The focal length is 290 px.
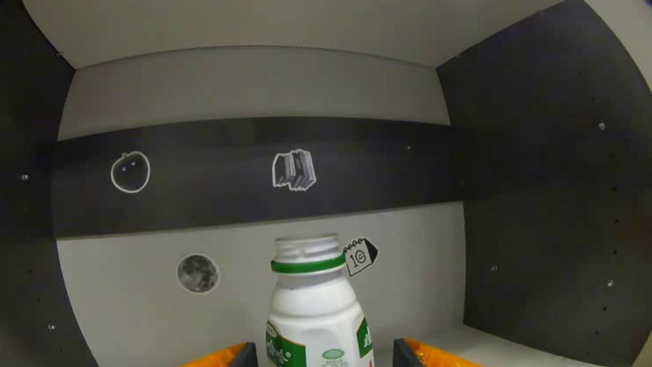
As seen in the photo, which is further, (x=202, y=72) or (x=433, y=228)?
(x=433, y=228)

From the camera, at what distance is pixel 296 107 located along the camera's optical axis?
0.947 ft

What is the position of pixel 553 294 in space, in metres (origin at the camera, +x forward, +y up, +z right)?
(0.200, -0.123, 0.244)

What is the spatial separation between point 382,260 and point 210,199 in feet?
0.645

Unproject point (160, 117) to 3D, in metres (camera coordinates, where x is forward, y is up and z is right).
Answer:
(0.243, 0.081, -0.167)

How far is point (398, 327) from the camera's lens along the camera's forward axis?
0.293 meters

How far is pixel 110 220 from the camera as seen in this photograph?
21.3 cm

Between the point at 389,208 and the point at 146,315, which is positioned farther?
the point at 389,208

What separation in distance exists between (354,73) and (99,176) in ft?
1.036

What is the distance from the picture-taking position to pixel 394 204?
308 millimetres

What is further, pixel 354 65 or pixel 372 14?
pixel 354 65

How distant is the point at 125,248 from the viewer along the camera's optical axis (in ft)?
0.702

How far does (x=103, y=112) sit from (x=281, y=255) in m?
0.273

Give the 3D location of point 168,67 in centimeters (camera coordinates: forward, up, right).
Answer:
(25.3, 15.3, -17.3)

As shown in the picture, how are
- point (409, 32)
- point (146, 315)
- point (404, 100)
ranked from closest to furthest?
point (146, 315) → point (409, 32) → point (404, 100)

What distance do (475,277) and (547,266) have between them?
0.400 feet

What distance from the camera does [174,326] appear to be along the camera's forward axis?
21.5cm

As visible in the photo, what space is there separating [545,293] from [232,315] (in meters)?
0.336

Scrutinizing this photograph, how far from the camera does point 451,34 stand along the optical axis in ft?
0.920

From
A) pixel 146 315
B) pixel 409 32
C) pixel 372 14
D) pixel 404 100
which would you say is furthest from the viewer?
pixel 404 100

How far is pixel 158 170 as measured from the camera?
0.235m

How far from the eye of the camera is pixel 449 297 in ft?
1.067

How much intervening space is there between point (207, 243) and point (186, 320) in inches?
3.72
